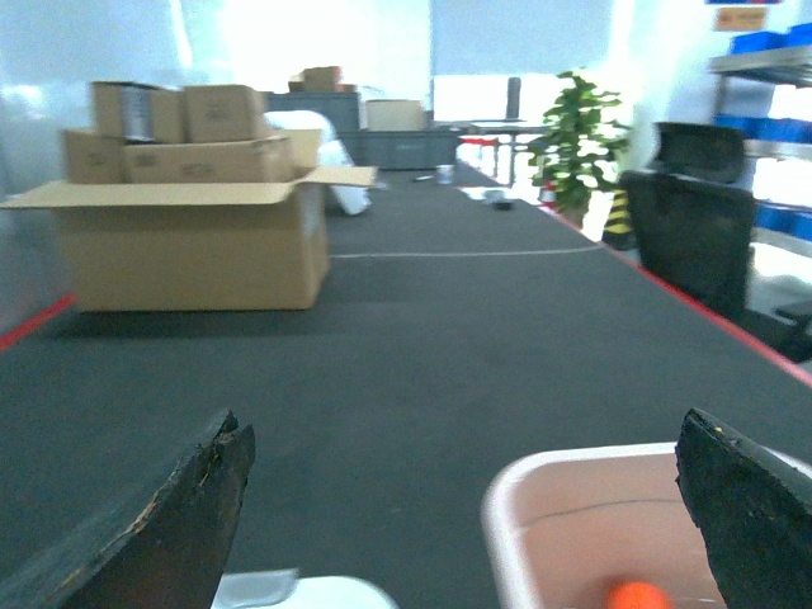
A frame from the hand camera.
Q: i need the depth for the box near (258,159)
I need it in mm.
A: about 925 millimeters
Q: Guess the length of the box near (258,159). I need it in mm.
A: about 302 millimeters
Q: What width must the gripper clear to close on the box near (258,159)? I need it in mm.
A: about 66 millimeters
